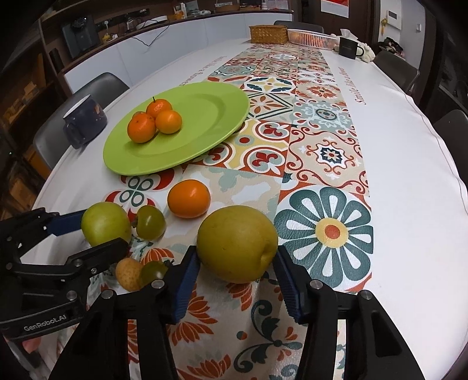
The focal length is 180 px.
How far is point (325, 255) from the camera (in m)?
0.12
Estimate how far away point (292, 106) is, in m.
0.23
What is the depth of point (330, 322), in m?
0.05
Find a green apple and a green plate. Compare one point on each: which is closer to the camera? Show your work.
Green apple: pixel (236, 238), depth ≈ 9.4 cm
Green plate: pixel (212, 110), depth ≈ 23.3 cm
Depths: 9.4 < 23.3
Answer: green apple
